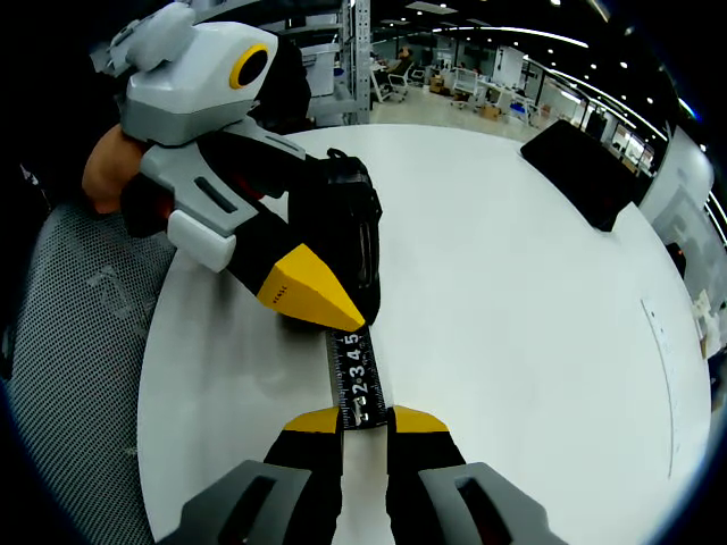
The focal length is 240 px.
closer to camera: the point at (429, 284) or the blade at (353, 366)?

the blade at (353, 366)

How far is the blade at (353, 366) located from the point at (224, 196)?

10.6 cm

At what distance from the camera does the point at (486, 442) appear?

11.1 cm

